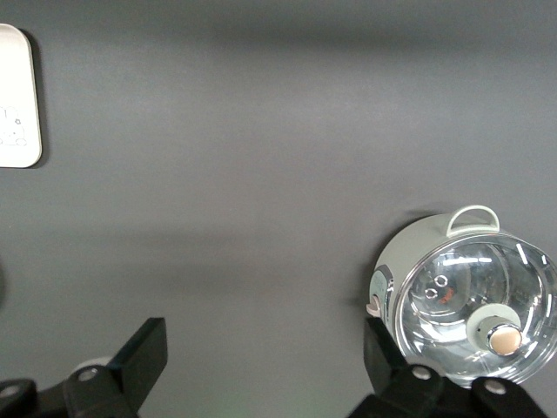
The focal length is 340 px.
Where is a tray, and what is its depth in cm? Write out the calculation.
Location: (18, 96)
Edges: (21, 30), (21, 167)
Apparent span = 167 - 30 = 137 px
Actual span ≈ 21.4 cm
Depth = focal length × actual span / apparent span = 340 × 21.4 / 137 = 53.1 cm
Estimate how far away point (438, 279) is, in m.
0.497
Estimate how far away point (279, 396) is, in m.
0.638
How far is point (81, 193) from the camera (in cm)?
57.2
